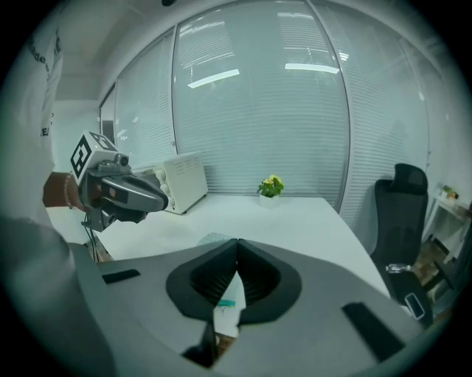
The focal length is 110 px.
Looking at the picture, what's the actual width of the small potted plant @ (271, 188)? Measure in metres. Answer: about 0.095 m
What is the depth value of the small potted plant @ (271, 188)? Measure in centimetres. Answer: about 45.7 cm
